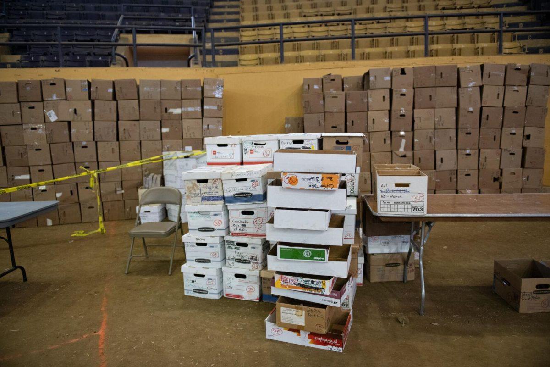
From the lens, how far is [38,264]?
4.04 meters

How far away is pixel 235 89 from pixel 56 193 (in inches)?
127

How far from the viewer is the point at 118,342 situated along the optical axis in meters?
2.53

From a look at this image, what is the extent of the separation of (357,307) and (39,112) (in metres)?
5.27

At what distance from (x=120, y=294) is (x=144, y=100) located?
10.8 feet

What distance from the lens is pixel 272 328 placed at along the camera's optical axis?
250 centimetres

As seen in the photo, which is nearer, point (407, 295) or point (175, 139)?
point (407, 295)

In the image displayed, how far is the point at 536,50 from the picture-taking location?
303 inches

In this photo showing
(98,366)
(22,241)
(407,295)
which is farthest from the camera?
(22,241)

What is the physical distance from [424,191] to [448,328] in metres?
0.96

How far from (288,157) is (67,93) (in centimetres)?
460

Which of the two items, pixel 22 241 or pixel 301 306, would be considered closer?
pixel 301 306

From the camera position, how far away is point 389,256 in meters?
3.31

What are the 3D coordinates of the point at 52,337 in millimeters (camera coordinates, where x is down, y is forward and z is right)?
(1080, 2621, -1559)

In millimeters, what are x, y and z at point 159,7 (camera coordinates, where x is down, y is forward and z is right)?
(-4764, 10141, -3124)

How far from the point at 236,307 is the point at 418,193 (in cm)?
164

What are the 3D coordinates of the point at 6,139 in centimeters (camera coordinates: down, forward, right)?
(-64, 550, -395)

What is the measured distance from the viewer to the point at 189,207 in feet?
10.2

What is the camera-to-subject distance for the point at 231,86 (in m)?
6.27

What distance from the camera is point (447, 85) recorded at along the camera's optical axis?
5445 millimetres

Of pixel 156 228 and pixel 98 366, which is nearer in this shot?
pixel 98 366

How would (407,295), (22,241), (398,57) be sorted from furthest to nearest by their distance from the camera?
(398,57)
(22,241)
(407,295)

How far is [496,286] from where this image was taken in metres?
3.06
